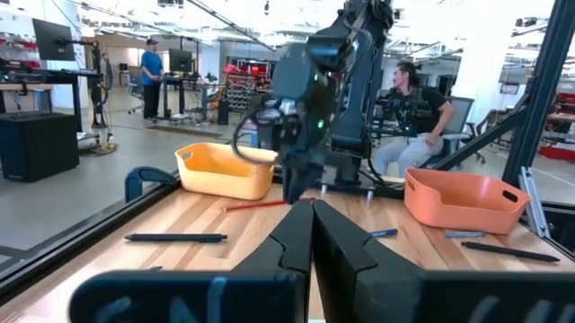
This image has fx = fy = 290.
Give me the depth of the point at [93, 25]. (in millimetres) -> 4319 mm.
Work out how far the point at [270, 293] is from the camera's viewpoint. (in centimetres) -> 3.6 cm.
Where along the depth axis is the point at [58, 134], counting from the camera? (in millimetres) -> 2917 mm.
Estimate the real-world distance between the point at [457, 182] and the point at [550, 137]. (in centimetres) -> 511.1 cm.
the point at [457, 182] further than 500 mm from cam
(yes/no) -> Yes.
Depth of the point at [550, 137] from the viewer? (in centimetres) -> 430.7 cm.
